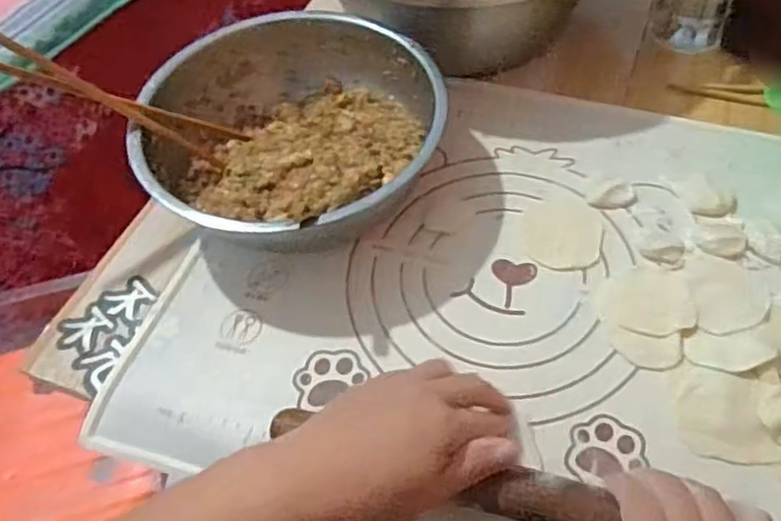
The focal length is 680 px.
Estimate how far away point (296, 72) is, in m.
0.506
